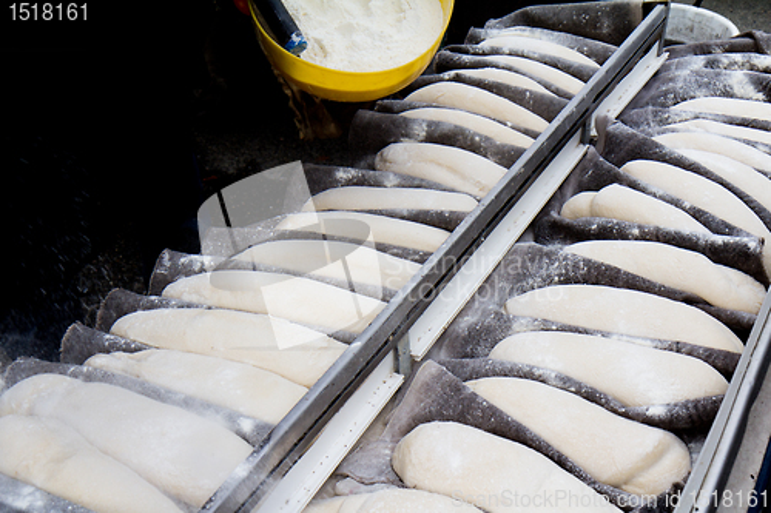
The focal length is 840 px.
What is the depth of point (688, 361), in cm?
109.0
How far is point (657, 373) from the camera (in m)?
1.082
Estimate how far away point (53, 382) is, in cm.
112.0
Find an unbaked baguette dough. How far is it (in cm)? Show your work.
Location: (623, 313)
Endpoints: (512, 298), (740, 341)
Size in pixels = √((740 − 512)² + (341 − 298)²) = 232 px
Physical size ≈ 32.0 cm
Distance = focal length × physical size / size in pixels = 840 × 32.0 / 232 = 115.9 cm
